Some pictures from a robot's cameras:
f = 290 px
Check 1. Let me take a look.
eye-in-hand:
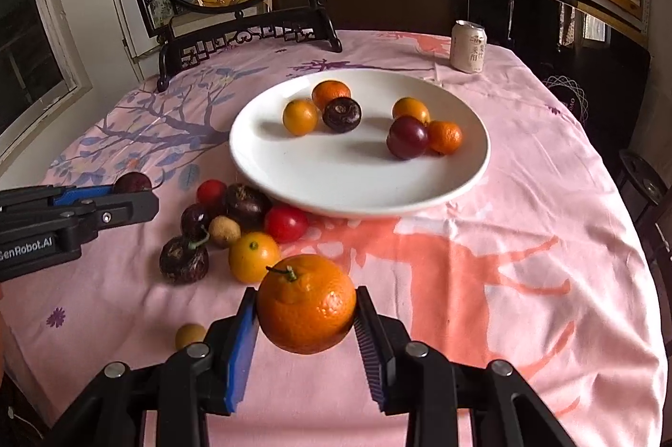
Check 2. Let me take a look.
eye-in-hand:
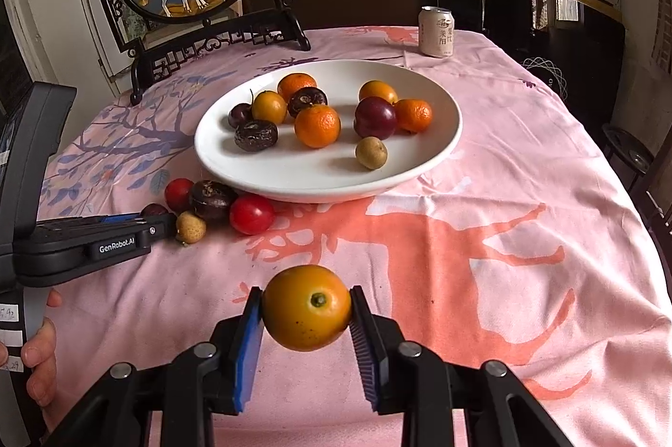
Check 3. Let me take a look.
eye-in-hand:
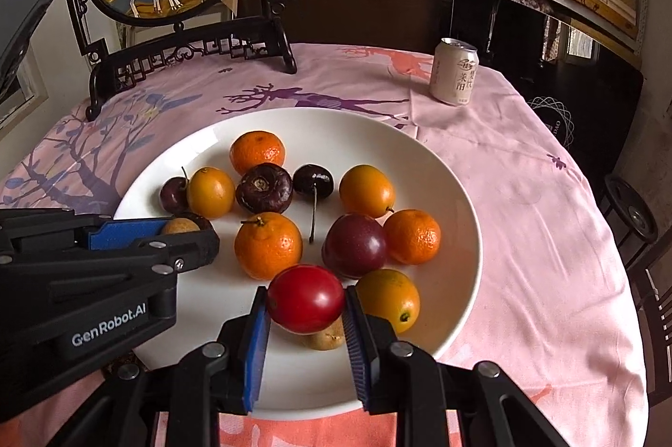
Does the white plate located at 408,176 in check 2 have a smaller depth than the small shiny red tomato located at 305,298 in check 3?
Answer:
no
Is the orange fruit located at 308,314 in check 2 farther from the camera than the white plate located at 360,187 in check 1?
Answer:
no
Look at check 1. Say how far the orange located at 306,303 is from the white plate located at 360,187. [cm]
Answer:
16.3 centimeters
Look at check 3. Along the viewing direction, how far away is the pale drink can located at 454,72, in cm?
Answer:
32.1 centimeters
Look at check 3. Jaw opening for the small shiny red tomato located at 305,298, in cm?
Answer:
3.0 centimeters
